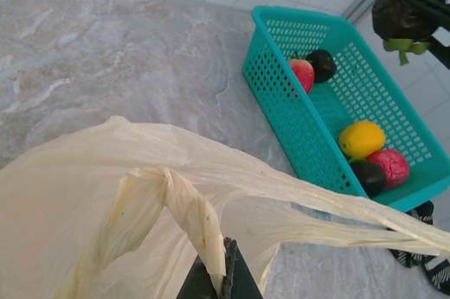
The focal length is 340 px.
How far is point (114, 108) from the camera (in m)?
0.432
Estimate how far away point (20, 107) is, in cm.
37.5
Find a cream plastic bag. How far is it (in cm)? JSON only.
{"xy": [55, 226], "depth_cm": 26.4}
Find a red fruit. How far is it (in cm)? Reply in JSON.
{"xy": [390, 159], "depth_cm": 54.5}
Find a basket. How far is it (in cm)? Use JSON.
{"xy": [307, 123], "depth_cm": 46.3}
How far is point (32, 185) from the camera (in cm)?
26.8
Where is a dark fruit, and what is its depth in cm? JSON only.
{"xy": [369, 173], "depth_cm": 51.7}
